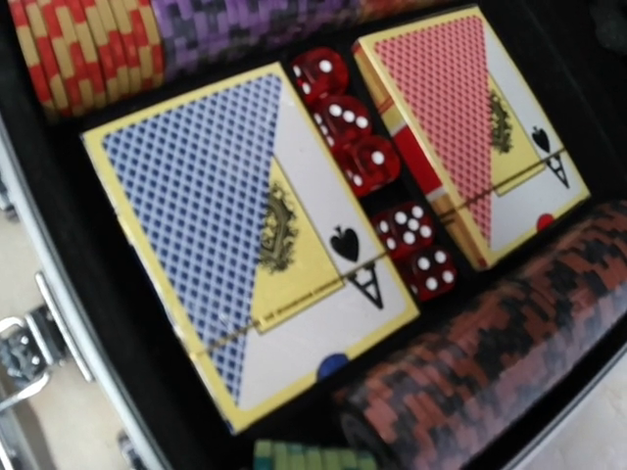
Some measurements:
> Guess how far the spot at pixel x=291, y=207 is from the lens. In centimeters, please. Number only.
14.2
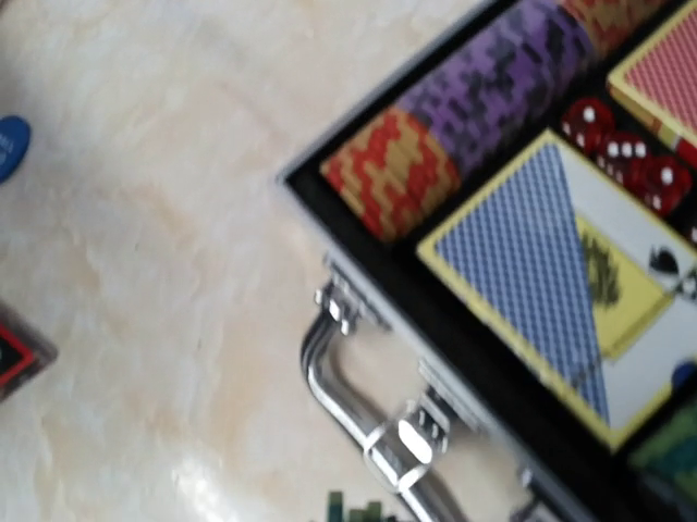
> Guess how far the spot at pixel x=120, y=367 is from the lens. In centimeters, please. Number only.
23.4
